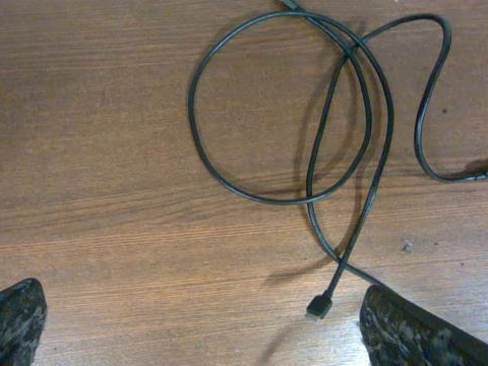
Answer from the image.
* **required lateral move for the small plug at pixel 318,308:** Right.
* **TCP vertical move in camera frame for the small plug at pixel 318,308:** Down.
